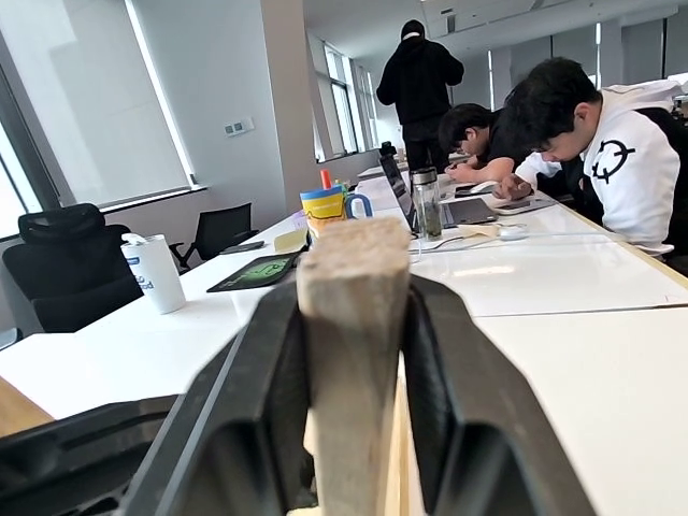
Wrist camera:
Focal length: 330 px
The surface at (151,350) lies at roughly fifty-six centimetres from the camera.
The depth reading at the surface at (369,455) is nine centimetres.
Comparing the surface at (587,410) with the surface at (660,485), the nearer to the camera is the surface at (660,485).
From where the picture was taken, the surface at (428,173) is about eighty-one centimetres away.
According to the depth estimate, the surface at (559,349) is thirty-six centimetres from the camera.
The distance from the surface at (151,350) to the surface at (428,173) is seventy centimetres.
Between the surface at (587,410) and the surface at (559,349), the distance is nine centimetres.
